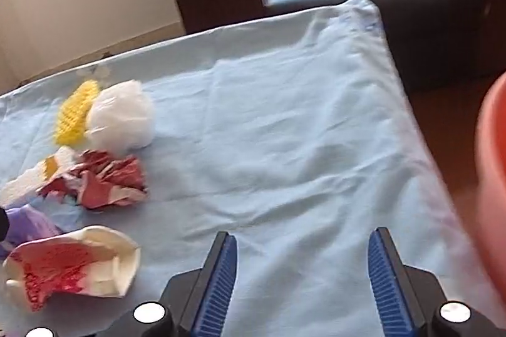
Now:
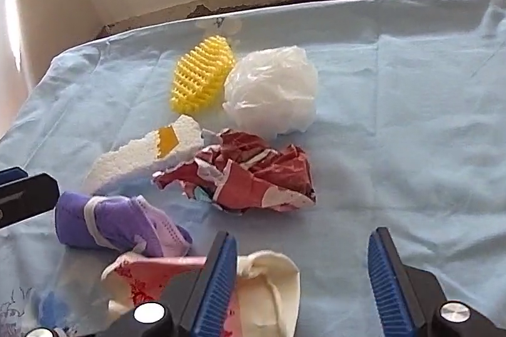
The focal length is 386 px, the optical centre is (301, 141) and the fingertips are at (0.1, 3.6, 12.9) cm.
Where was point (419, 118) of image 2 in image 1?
[236, 122]
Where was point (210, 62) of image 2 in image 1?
[82, 102]
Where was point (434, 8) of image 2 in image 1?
[263, 29]
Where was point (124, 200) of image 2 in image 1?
[17, 210]
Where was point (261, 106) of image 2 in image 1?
[106, 128]
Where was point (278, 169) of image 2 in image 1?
[118, 173]
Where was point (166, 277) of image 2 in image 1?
[47, 261]
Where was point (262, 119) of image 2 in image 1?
[109, 138]
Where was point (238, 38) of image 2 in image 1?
[108, 80]
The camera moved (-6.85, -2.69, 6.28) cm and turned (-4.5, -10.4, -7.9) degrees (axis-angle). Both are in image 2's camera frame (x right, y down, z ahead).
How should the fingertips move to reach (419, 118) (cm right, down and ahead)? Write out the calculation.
Match in image 1: (236, 122)
Lens distortion: small
Without the rotation = (236, 122) rotated by (4.5, 10.4, 7.9) degrees = (312, 88)
Disparity in x = 312 - 419 = -107 px
Pixels from centre = 312 - 301 = 11 px
Depth = (focal length × move right - pixels from centre × move ahead) / disparity = (386 × (-6.85) - 11 × 6.28) / (-107) = (-2644.1 - 69.08) / (-107) = -2713.18 / (-107) = 25.4 cm
Right of the camera ≈ 8.0 cm
Down from the camera ≈ -1.6 cm
Offset = (right, down, depth) - fingertips = (8.0, -1.6, 25.4) - (0.1, 3.6, 12.9) = (7.9, -5.2, 12.5) cm
Between the fingers? no
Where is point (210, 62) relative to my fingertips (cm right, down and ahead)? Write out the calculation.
Match in image 1: (82, 102)
Lens distortion: too large to triangulate
Estimated depth ≈ 29.6 cm
Right of the camera ≈ -7.2 cm
Down from the camera ≈ -6.3 cm
Offset = (right, down, depth) - fingertips = (-7.2, -6.3, 29.6) - (0.1, 3.6, 12.9) = (-7.3, -9.9, 16.7) cm
Between the fingers? no
